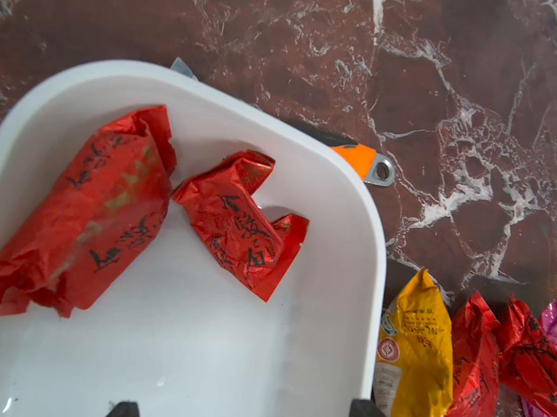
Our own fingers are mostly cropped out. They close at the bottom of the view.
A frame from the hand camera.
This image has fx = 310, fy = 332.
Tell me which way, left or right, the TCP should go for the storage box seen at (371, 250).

right

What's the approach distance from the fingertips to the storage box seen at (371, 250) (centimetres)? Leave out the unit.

7.0

